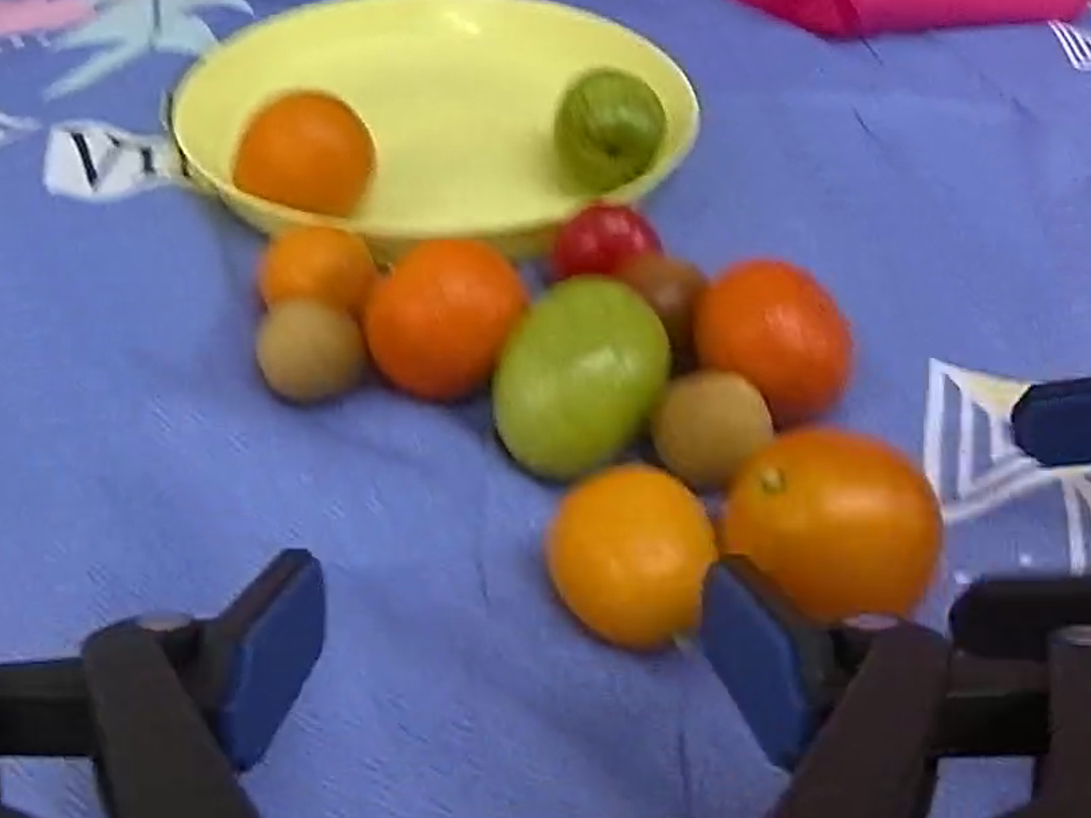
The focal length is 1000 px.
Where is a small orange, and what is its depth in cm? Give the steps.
Position in the image: (633, 550)
Endpoints: (605, 639), (653, 468)
Apparent size = sqrt((653 - 605)^2 + (639 - 468)^2) = 178 px
Physical size: about 3.3 cm
Depth = focal length * physical size / apparent size = 1000 * 3.3 / 178 = 18.5 cm
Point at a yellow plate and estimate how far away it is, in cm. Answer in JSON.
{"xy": [455, 78], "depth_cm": 38.2}
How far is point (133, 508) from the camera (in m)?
0.202
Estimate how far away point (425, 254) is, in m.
0.236
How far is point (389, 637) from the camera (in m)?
0.182
